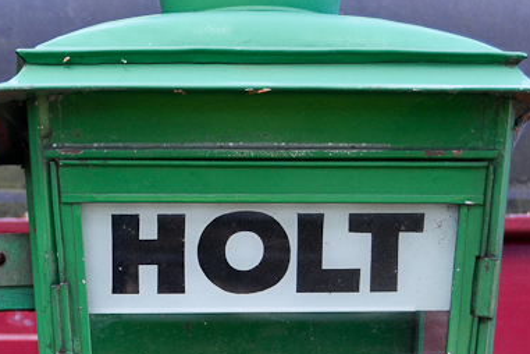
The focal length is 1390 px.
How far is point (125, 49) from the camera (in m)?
1.097
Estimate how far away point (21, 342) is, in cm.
160.1
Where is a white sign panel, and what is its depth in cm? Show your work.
Pixel: (266, 259)
Edges: (85, 259), (452, 257)
Size in pixels = √((452 − 85)² + (259 − 257)²) = 367 px
Actual size ≈ 30.3 cm
Depth = focal length × actual size / size in pixels = 1390 × 30.3 / 367 = 114.8 cm
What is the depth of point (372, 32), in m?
1.134
